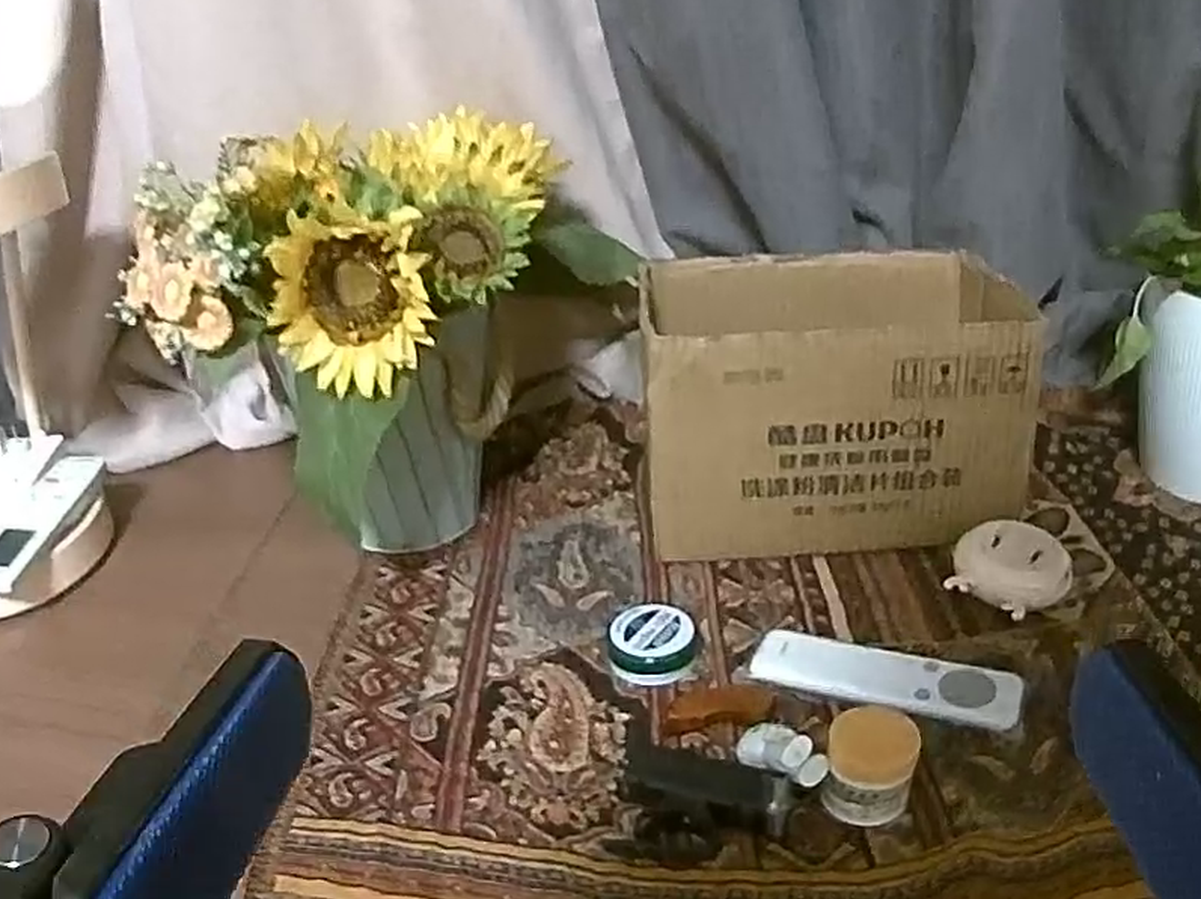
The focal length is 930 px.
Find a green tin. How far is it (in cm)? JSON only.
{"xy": [653, 643], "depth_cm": 46.3}
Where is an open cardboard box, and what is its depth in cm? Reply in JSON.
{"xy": [841, 434], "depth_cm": 51.9}
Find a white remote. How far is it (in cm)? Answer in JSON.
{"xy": [882, 679], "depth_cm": 43.9}
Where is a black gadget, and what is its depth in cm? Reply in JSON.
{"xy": [695, 779], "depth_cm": 37.1}
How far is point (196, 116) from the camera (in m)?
0.570
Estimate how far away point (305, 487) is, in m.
0.477
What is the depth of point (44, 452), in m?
0.590
